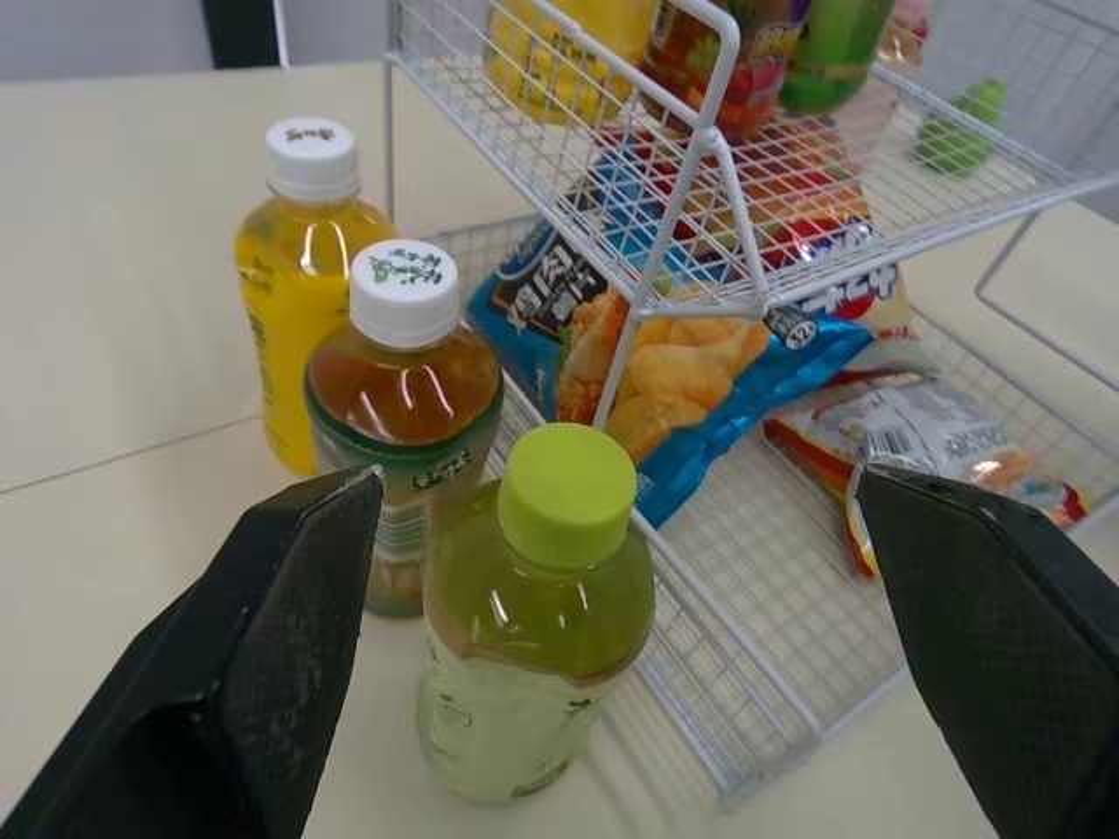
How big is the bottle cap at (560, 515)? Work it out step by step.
Physical size ≈ 3.3 cm
Endpoints: (546, 567), (585, 427)
Size in the image = √((585 - 546)² + (567 - 427)²) = 145 px
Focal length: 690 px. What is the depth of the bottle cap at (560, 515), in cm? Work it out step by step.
Depth = focal length × physical size / size in the image = 690 × 3.3 / 145 = 15.7 cm
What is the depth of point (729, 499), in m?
0.344
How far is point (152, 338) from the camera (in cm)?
36.0
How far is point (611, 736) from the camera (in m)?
0.262
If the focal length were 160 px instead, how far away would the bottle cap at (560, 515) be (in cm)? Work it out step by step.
Depth = focal length × physical size / size in the image = 160 × 3.3 / 145 = 3.6 cm
